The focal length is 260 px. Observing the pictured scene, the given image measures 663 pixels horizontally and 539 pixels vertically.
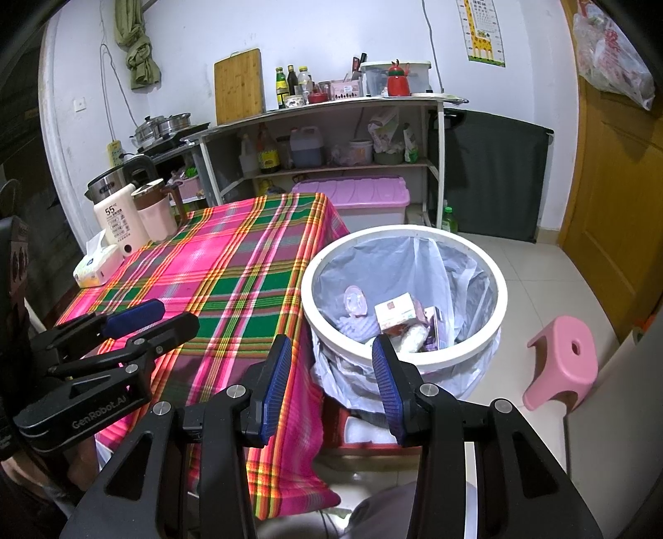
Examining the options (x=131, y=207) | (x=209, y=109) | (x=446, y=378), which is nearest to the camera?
(x=446, y=378)

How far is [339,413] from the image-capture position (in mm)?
394

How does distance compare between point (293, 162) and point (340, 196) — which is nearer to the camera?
point (340, 196)

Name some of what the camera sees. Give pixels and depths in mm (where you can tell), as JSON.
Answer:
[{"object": "pink stool", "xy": [563, 353]}, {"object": "thin plastic bag", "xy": [418, 261], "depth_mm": 375}, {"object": "small pink-and-white carton", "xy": [395, 311], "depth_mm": 312}, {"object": "pink cup lid", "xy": [355, 300], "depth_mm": 341}]

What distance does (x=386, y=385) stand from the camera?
0.300 feet

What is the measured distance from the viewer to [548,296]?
2.700ft

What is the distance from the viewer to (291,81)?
1021 mm

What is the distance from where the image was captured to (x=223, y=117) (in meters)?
1.153

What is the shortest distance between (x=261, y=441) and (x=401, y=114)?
1361 mm

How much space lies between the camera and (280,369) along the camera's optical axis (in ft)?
0.311

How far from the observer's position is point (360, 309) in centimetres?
33.7

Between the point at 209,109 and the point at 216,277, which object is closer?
the point at 216,277

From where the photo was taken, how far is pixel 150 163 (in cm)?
46.3

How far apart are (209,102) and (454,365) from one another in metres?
1.695

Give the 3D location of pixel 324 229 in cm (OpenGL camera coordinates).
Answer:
(-0.9, 9.0, -45.7)

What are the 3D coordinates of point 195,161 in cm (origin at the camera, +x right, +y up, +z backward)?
(-60.3, 52.8, -94.8)

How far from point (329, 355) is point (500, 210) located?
132.4cm

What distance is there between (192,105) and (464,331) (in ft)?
5.791
